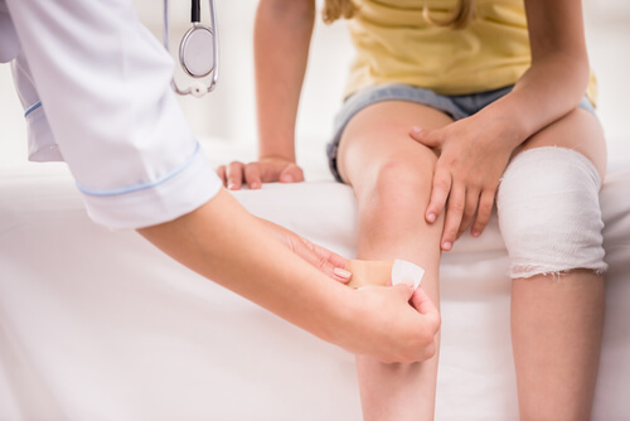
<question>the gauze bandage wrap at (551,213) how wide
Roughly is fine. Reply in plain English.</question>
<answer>5 in, roughly.</answer>
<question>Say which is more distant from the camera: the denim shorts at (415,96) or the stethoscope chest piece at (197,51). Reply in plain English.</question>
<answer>The denim shorts is more distant.</answer>
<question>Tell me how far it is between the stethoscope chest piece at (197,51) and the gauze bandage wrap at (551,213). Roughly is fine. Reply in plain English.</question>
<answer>Straight line: 14 in.</answer>
